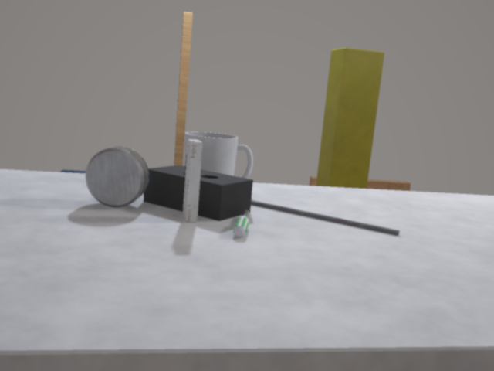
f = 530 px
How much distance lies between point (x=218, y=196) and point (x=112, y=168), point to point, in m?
0.15

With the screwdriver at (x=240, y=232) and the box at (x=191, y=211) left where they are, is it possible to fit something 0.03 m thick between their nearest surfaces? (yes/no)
yes

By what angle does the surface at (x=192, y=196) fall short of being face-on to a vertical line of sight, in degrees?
90

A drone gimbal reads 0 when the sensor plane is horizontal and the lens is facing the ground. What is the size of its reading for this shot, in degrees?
80

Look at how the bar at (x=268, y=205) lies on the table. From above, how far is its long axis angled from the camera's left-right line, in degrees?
30

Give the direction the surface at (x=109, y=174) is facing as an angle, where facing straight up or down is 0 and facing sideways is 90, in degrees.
90

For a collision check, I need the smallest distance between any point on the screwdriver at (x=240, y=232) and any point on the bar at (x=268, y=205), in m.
0.08

